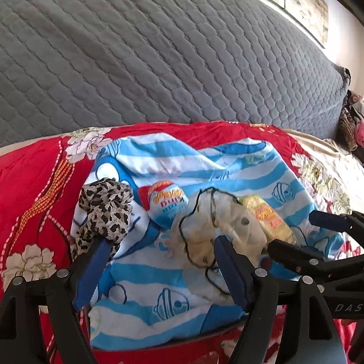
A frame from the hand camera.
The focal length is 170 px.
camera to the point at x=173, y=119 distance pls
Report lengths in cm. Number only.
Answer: 47.3
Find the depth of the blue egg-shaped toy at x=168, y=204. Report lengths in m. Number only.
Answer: 0.179
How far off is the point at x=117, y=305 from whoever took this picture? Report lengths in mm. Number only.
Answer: 114
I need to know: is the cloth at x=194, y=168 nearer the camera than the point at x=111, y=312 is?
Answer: no
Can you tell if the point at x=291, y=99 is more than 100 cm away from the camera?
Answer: no
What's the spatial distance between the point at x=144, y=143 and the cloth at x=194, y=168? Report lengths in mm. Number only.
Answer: 76
